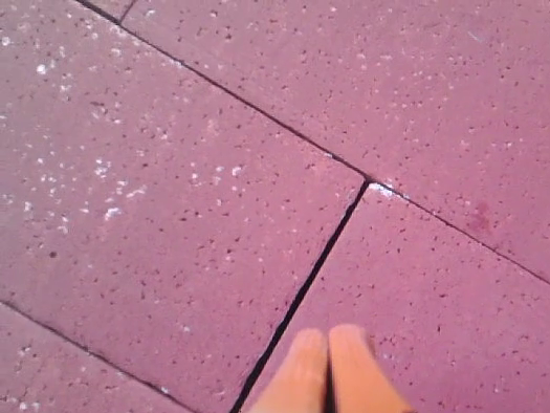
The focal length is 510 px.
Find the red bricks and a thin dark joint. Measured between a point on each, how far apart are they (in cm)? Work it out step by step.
Red bricks: at (179, 200), depth: about 21.8 cm
Thin dark joint: at (317, 265), depth: about 22.1 cm
Offset in the image plane: about 6.4 cm
Depth offset = 22.1 - 21.8 = 0.3 cm
Total distance = sqrt(offset in the image plane^2 + depth offset^2) = sqrt(6.4^2 + 0.3^2) = 6.4 cm
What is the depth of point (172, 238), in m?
0.215
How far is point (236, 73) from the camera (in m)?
0.227
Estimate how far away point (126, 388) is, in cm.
20.4
